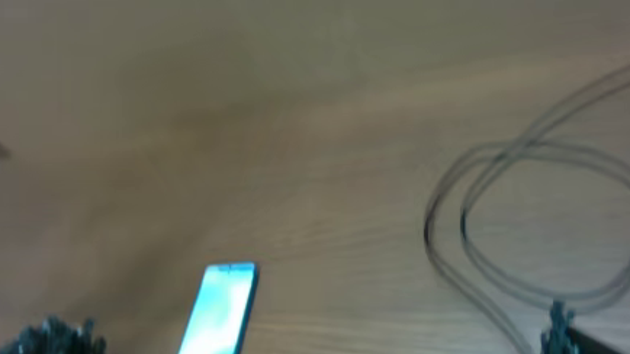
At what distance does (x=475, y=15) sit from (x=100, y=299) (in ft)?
2.06

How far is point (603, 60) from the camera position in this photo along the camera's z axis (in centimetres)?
58.8

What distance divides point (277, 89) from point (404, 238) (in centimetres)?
35.6

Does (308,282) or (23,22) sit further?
(23,22)

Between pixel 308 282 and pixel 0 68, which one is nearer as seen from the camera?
pixel 308 282

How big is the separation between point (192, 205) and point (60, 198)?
31.9cm

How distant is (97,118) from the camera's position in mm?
899

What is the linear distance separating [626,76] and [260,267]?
49.7 cm

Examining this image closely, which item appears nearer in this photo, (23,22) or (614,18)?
(614,18)

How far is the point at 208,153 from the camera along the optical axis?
77.5 centimetres

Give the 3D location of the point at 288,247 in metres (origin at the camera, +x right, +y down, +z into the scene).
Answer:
(-0.033, 0.086, 0.579)

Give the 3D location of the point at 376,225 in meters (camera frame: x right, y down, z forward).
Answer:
(0.072, 0.057, 0.552)

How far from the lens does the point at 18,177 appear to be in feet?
3.18

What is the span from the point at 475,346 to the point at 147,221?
1.643 ft

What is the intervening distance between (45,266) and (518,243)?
2.242ft

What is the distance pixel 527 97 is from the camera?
593 millimetres

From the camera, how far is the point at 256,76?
2.468 ft

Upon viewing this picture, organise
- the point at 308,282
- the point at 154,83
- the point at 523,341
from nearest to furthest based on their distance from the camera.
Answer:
the point at 523,341
the point at 308,282
the point at 154,83

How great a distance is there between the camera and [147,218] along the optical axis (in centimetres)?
72.0

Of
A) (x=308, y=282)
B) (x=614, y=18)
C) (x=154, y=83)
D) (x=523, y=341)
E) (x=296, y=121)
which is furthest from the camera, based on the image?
(x=154, y=83)

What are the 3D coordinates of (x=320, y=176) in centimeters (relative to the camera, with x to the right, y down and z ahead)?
(0.7, -0.1, 64.0)

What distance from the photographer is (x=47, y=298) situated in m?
0.68

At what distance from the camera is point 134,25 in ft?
2.37
